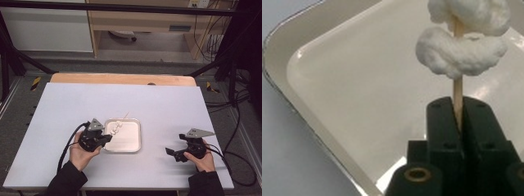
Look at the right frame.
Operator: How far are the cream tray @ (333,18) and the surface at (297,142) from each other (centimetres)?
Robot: ~7.8 centimetres
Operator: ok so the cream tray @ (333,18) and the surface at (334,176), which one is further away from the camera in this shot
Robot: the cream tray @ (333,18)
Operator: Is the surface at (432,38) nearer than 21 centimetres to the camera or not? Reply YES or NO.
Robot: YES
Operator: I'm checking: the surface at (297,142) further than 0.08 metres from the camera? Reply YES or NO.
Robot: YES
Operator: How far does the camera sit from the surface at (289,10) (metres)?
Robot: ~0.210 metres
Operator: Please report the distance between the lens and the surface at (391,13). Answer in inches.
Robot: ~8.2 inches
